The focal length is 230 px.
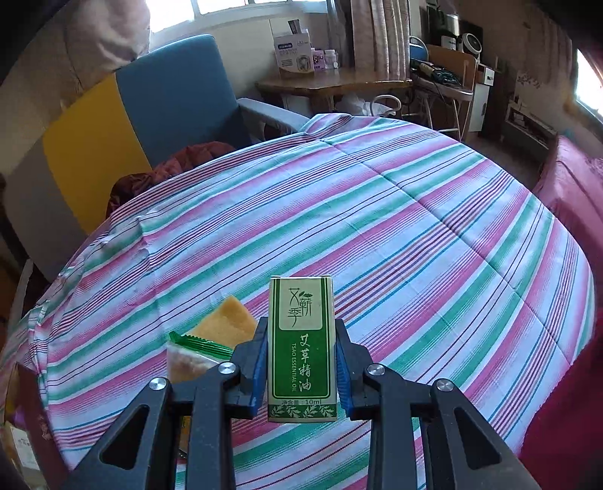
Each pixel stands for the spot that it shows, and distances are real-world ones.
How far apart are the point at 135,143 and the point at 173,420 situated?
2.792 feet

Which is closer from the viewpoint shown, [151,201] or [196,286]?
[196,286]

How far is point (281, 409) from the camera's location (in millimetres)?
84

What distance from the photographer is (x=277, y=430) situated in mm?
138

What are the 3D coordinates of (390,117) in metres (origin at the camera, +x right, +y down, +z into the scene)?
(0.368, -0.595, 0.759)

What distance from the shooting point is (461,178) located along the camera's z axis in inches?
10.86

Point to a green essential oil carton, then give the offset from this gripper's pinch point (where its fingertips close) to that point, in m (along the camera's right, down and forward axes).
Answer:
[302, 347], offset (0.000, 0.000, -0.034)

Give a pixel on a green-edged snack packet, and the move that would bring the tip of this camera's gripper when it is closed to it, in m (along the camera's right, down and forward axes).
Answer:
(192, 358), offset (-0.071, 0.025, 0.000)

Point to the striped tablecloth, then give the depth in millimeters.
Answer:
[377,234], 234 millimeters

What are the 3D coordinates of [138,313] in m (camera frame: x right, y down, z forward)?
(-0.186, 0.057, 0.214)

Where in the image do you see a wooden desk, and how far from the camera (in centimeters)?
(339, 83), 60.5 centimeters

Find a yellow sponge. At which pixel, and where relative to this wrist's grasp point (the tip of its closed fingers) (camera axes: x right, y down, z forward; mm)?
[226,324], offset (-56, 9, 35)

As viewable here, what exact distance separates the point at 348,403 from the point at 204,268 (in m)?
0.21

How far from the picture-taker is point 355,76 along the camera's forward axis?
0.70m

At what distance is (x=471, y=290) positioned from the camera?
17.8 cm

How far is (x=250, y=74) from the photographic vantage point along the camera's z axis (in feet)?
2.68

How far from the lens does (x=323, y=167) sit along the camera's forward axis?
0.32m

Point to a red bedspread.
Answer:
(573,181)

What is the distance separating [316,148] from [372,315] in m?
0.29

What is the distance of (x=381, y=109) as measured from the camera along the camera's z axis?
730 mm

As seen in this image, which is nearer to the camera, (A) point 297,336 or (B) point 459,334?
(A) point 297,336

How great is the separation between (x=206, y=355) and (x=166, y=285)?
140mm

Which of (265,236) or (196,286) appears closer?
(196,286)
